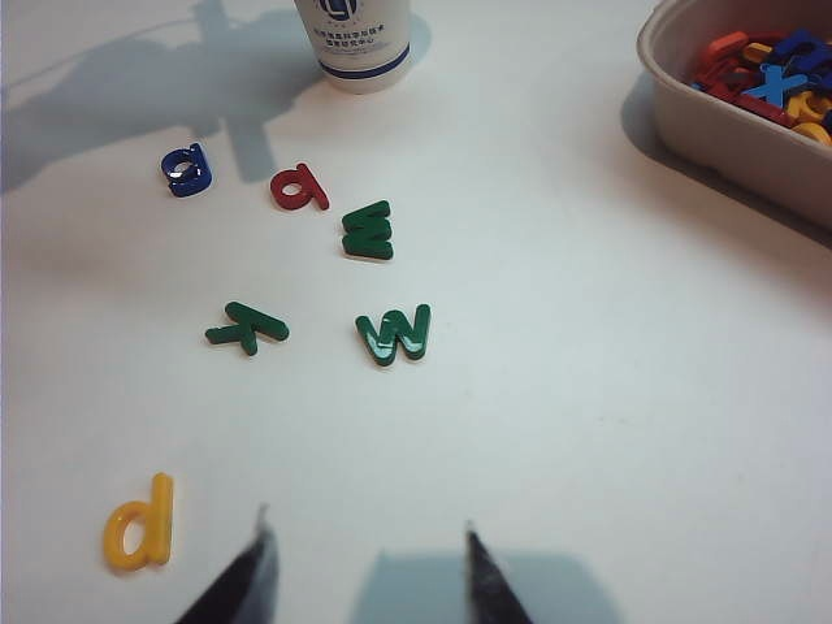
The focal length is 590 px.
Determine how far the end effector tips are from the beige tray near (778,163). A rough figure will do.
0.23 metres
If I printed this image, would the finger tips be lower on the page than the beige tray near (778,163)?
yes
